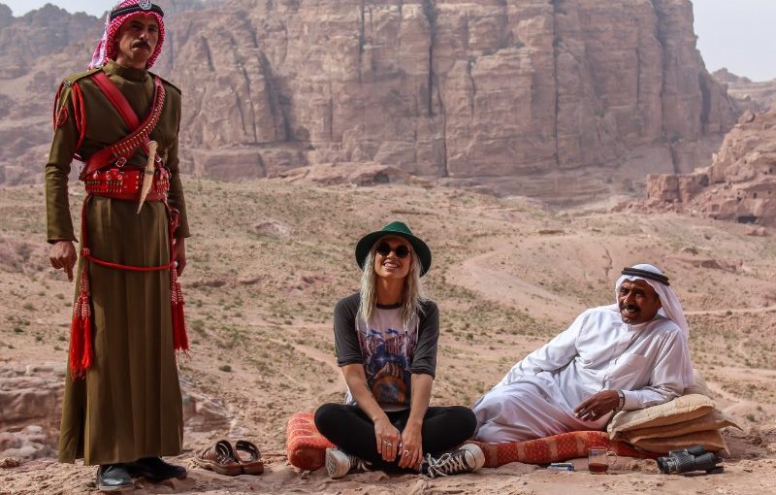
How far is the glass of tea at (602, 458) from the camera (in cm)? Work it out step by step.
Edges: (588, 457), (617, 457)
True size ~ 18.1 cm
Size in the image = 617 - 588 = 29 px
Focal length ~ 920 px
Depth = focal length * true size / size in the image = 920 * 18.1 / 29 = 574.2 cm
